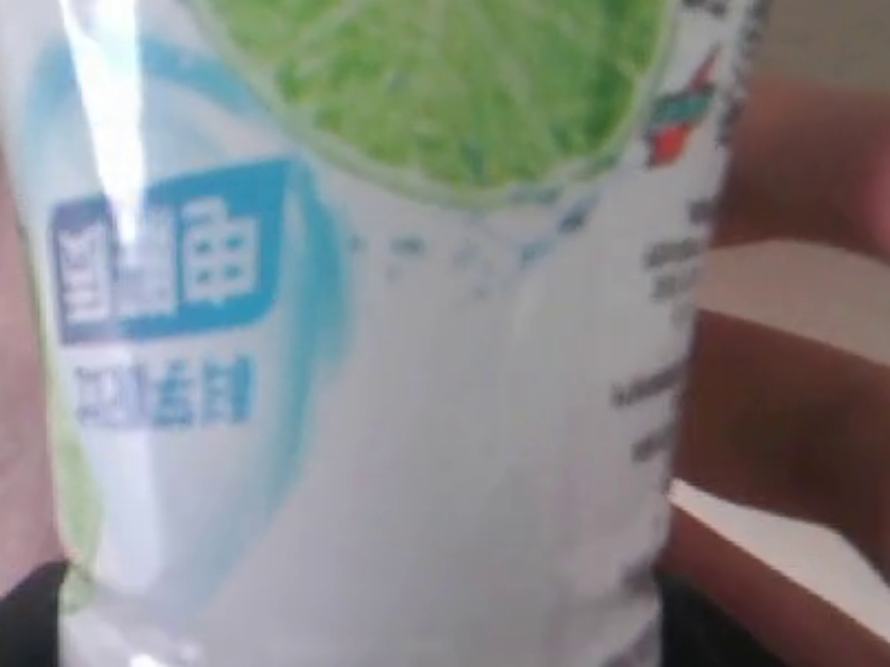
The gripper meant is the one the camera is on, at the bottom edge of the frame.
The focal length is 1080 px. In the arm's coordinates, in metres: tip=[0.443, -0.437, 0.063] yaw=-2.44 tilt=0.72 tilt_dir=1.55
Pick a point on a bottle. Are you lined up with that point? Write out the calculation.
Bottle: pixel (387, 316)
Where the gripper would land, going straight down: (636, 222)
Gap right in the image ≈ 0.000 m
Gap up in the image ≈ 0.055 m (measured in the arm's xy plane; from this camera angle, the point appears below the landing spot)
Image right, in the arm's axes = (cos(yaw), sin(yaw)) = (cos(-2.44), sin(-2.44)) = (-0.764, -0.645)
Image up, in the arm's axes = (-sin(yaw), cos(yaw)) = (0.645, -0.764)
Move = gap right · image right + gap up · image up = 0.000 · (-0.764, -0.645) + 0.055 · (0.645, -0.764) = (0.035, -0.042) m
Target = tip + move = (0.443, -0.437) + (0.035, -0.042) = (0.478, -0.479) m
Length of the move = √(0.035² + (-0.042)²) = 0.055 m
Lined up (within 0.02 m)? 0.055 ≥ 0.02, so no
